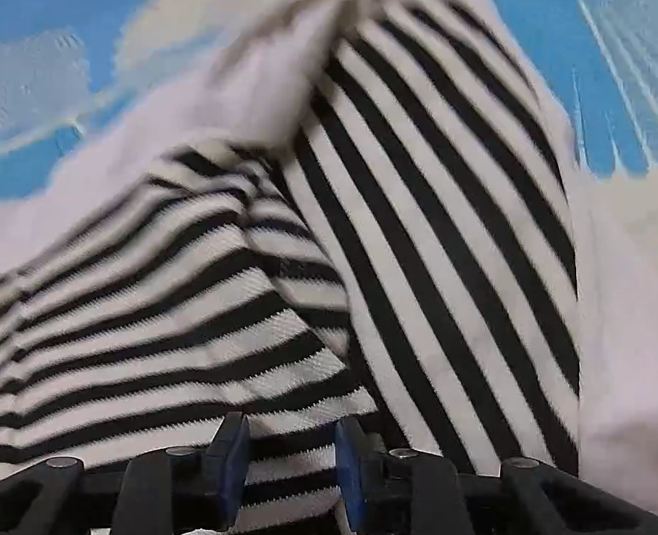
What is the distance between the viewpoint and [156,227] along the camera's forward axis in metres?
0.203

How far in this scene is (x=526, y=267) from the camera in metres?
0.172

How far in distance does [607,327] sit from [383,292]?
7.8 cm

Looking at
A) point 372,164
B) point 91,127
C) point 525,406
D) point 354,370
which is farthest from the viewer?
point 91,127

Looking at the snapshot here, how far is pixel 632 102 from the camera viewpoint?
19.7 cm

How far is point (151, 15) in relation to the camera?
0.356m

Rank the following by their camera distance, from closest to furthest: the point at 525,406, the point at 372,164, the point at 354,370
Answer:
the point at 525,406 → the point at 354,370 → the point at 372,164

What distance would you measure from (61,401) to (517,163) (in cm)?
19.5

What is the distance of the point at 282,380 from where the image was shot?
166 mm

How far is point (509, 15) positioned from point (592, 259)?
0.141 m

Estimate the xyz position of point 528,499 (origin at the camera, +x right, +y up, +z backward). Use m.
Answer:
(0.032, -0.036, -0.076)

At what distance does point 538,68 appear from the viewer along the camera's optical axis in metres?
0.220

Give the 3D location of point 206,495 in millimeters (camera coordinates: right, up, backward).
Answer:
(-20, -38, -83)

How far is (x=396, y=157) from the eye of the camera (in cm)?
20.5

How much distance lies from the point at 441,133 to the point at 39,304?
0.185 meters

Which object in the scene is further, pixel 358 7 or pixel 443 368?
pixel 358 7

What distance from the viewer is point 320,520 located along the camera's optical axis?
0.486ft

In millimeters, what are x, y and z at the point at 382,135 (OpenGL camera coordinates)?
(22, 52, -211)

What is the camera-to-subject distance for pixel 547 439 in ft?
0.488

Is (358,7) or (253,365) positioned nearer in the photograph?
(253,365)

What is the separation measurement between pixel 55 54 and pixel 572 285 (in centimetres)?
42.1

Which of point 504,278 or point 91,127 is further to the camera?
point 91,127

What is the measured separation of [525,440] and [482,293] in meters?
0.050
